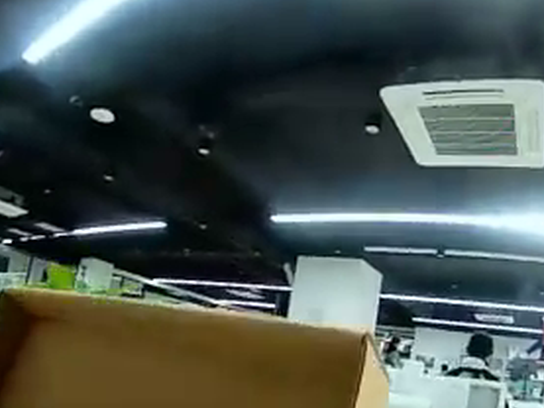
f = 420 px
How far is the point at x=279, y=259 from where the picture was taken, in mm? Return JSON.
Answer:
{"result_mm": 5316}
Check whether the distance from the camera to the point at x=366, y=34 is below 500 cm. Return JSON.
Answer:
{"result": true}
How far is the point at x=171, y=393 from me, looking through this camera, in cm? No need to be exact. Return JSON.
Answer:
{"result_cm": 19}
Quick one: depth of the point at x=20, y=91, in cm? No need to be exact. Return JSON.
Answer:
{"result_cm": 301}
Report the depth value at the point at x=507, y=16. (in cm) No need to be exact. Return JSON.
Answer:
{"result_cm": 172}
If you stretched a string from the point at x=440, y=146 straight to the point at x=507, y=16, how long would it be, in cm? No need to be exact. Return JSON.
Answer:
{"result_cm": 111}
